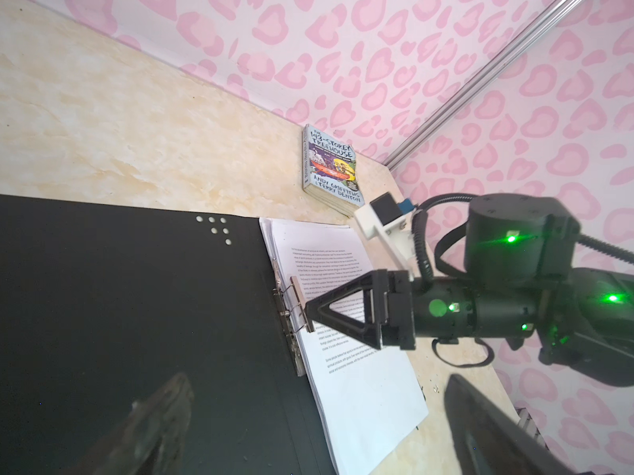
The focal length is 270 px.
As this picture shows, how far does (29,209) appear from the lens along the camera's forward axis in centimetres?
21.7

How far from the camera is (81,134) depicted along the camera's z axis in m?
0.28

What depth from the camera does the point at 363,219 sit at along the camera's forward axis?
0.28 meters

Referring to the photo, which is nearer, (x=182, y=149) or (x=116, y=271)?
(x=116, y=271)

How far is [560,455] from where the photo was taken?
23.71 inches

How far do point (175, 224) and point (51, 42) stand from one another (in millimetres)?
258

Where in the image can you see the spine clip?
[301, 298]

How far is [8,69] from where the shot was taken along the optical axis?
26.4 centimetres

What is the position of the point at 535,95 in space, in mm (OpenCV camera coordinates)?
(547, -332, 667)

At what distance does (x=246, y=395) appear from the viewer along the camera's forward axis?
254 millimetres

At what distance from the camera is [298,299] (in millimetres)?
332

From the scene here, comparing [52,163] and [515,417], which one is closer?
[52,163]

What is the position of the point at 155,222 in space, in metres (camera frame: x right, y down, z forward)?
(-0.172, -0.015, 0.281)

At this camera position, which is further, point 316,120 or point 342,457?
point 316,120

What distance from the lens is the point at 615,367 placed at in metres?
0.19

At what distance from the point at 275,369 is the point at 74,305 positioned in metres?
0.19

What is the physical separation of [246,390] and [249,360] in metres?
0.03

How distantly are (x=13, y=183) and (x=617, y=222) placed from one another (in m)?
0.95
